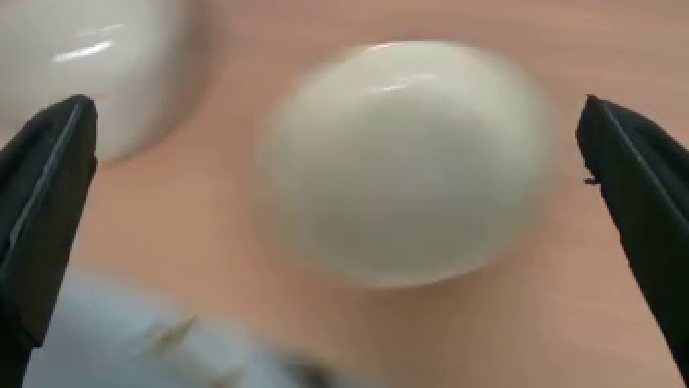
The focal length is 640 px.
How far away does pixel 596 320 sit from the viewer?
0.880 feet

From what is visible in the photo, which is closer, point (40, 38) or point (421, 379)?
point (421, 379)

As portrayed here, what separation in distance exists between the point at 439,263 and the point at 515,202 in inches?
1.93

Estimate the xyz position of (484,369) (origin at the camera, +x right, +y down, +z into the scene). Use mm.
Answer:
(55, 69, 266)

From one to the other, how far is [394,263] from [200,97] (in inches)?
7.18

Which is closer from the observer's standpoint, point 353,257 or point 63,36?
point 353,257

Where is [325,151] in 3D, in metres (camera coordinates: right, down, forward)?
(-0.011, -0.024, 0.352)

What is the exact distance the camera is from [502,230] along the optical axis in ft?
0.99

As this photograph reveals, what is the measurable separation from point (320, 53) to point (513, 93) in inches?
5.09

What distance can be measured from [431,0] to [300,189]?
0.559 feet

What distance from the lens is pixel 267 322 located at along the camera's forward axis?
0.29 metres

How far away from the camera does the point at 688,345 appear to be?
92 mm

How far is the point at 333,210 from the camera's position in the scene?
32.5 centimetres

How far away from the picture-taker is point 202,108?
396 mm

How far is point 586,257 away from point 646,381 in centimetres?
5.5

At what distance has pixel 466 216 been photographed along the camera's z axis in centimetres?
30.9

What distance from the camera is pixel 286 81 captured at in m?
0.40

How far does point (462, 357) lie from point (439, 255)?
0.05 meters

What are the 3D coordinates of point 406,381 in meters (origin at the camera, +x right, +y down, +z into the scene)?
(0.024, 0.075, 0.269)

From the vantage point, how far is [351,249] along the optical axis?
0.31 metres
